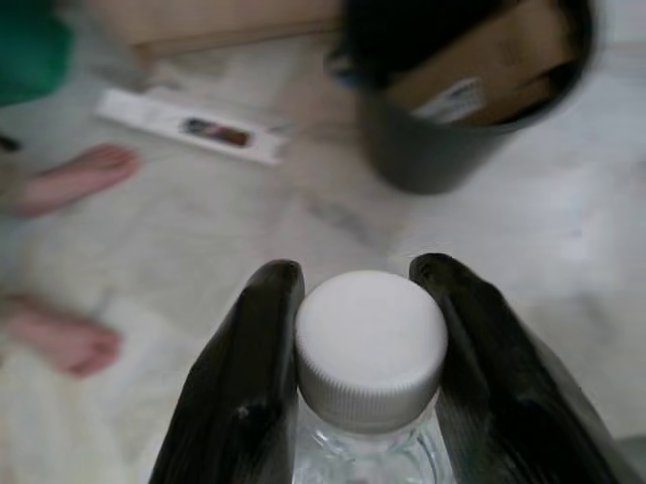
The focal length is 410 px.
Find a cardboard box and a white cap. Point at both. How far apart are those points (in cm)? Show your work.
Cardboard box: at (517, 45), depth ~ 53.6 cm
White cap: at (370, 330), depth ~ 7.5 cm
Difference in the image plane ~ 35.7 cm
Depth difference = 53.6 - 7.5 = 46.1 cm
Total distance = sqrt(difference in the image plane**2 + depth difference**2) = sqrt(35.7**2 + 46.1**2) = 58.3 cm
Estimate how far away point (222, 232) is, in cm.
75.8
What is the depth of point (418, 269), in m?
0.09
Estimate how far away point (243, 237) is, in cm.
75.2
